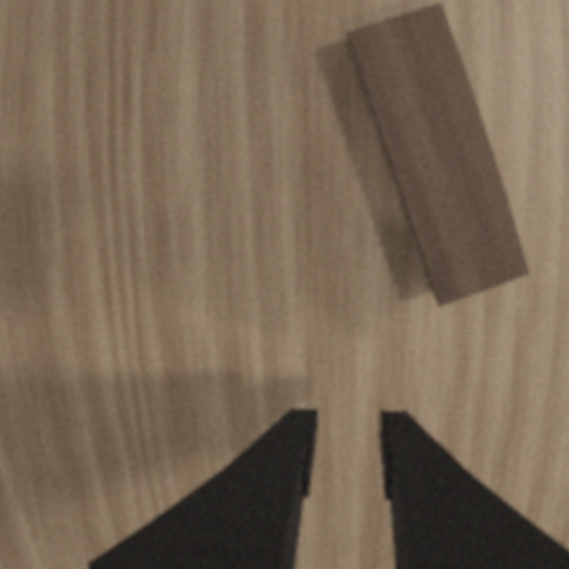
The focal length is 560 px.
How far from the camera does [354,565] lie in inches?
9.06

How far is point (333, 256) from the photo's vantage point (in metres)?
0.193

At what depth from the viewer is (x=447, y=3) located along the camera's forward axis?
16.5 centimetres

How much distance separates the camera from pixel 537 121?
0.171 m

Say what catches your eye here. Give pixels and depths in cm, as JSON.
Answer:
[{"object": "block", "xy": [437, 152], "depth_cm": 16.0}]

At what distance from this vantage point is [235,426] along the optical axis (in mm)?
217

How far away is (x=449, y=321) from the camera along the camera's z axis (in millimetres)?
194

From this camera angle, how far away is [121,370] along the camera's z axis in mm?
217

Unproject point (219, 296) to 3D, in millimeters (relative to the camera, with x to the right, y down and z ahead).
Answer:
(-24, 5, 203)

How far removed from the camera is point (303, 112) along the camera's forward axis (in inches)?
7.14
